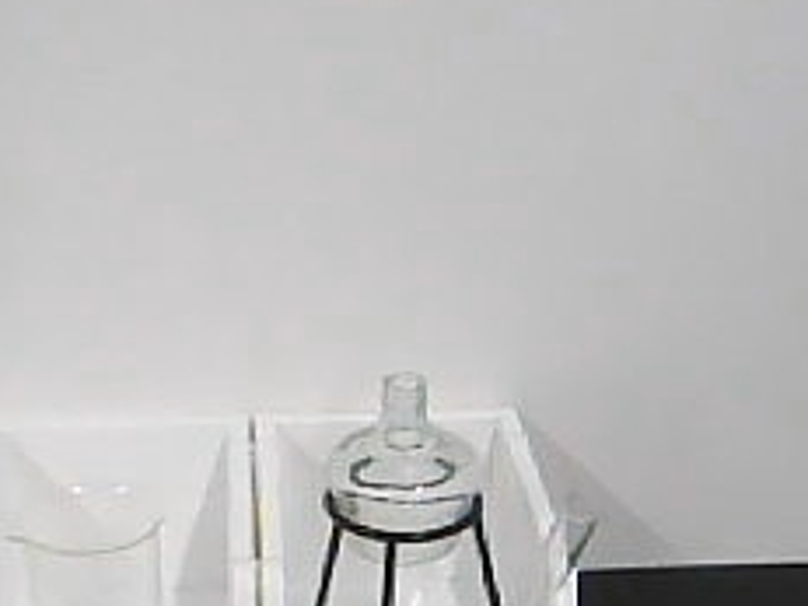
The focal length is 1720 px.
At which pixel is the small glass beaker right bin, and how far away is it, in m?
(540, 597), 0.839 m
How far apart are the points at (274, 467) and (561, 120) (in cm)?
25.1
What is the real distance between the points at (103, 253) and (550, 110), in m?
0.259
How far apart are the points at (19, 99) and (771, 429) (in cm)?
47.4
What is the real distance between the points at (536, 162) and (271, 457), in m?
0.222
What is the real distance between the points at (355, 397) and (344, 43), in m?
0.204
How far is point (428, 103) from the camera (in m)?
0.938
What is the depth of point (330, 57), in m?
0.924
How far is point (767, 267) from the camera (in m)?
0.986
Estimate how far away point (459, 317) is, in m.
0.994
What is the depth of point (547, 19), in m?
0.922
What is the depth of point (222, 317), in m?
0.980
